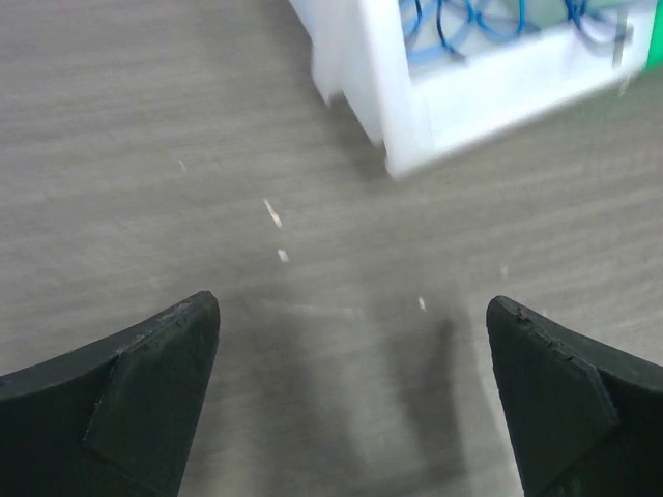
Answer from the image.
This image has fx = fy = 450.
Give me the range from the camera to the surface at [414, 45].
(A) 202 millimetres (B) 550 millimetres (C) 333 millimetres
(A)
Give me the range from the camera to the surface at [480, 444].
(A) 151 millimetres (B) 106 millimetres
(A)
Give me the range from the camera to the surface at [237, 93].
(A) 192 millimetres (B) 331 millimetres
(A)
Give me the range from the camera to the surface at [32, 296].
(A) 160 millimetres (B) 89 millimetres
(A)
